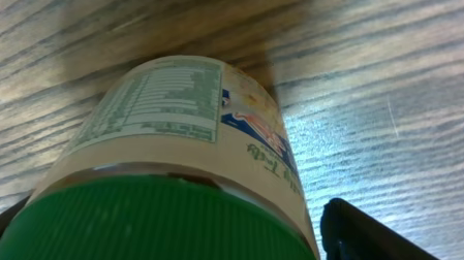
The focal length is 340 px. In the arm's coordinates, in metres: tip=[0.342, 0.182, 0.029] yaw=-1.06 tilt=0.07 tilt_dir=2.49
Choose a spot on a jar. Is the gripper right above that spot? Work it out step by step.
Jar: at (179, 115)
Spot straight below the gripper: (201, 142)
Gap right in the image ≈ -0.003 m
Gap up in the image ≈ 0.038 m
Image right, in the arm's axes = (cos(yaw), sin(yaw)) = (cos(-1.06), sin(-1.06)) = (0.489, -0.872)
Image up, in the arm's axes = (-sin(yaw), cos(yaw)) = (0.872, 0.489)
Move = gap right × image right + gap up × image up = -0.003 × (0.489, -0.872) + 0.038 × (0.872, 0.489) = (0.032, 0.021) m
Goal = tip + move = (0.342, 0.182) + (0.032, 0.021) = (0.374, 0.203) m
Distance to move = √(0.032² + 0.021²) = 0.038 m
Lined up (within 0.02 m)? 0.038 ≥ 0.02, so no
